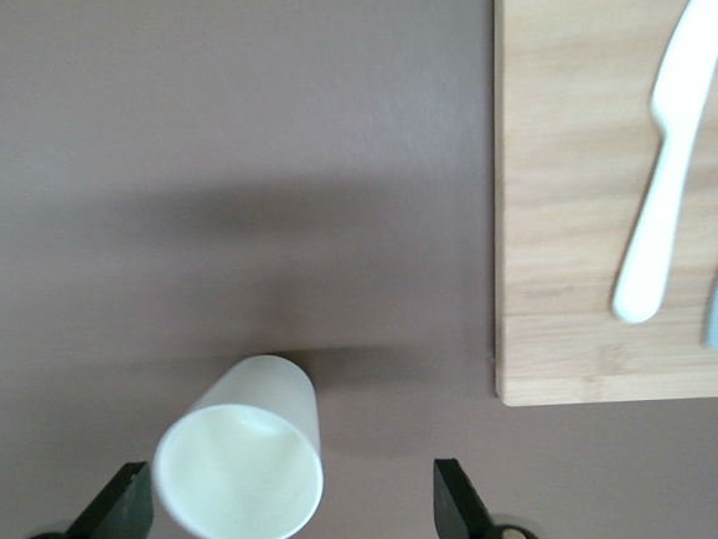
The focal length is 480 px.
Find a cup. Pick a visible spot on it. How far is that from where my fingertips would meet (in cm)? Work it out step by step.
Where the fingertips would meet: at (292, 467), depth ~ 16.4 cm
Cup: at (237, 463), depth ~ 26.6 cm
Ahead = object depth - fingertip depth = 26.6 - 16.4 = 10.2 cm
Right of the fingertips ~ -3.7 cm
Down from the fingertips ~ 3.5 cm
Distance = sqrt(ahead**2 + right**2 + down**2) = sqrt(10.2**2 + (-3.7)**2 + 3.5**2) = 11.4 cm
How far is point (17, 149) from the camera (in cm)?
26.3
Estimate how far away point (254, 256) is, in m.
0.270
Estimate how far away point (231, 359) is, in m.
0.287
